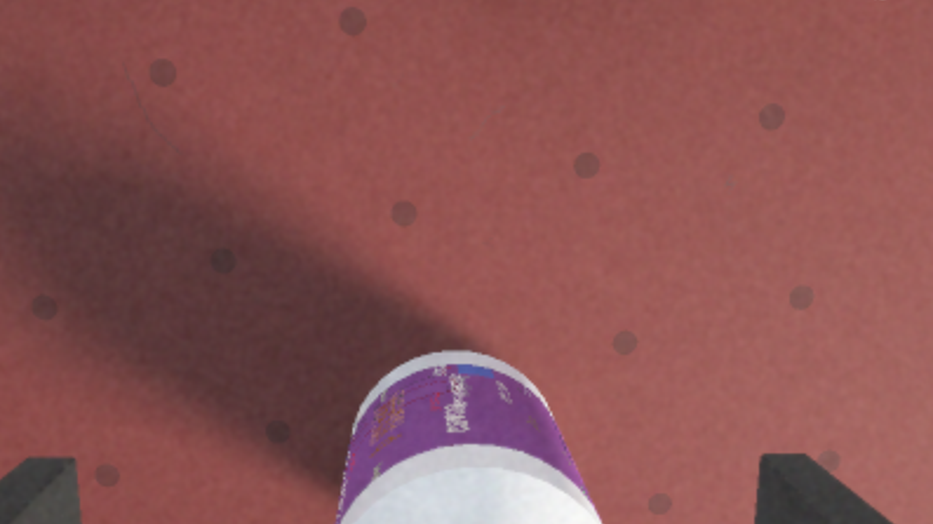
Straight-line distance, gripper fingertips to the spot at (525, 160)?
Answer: 0.142 m
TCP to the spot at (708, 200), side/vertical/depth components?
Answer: right: 0.083 m, up: 0.035 m and forward: 0.132 m
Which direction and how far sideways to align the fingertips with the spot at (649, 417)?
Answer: right: 0.069 m
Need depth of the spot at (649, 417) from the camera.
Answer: 0.287 m
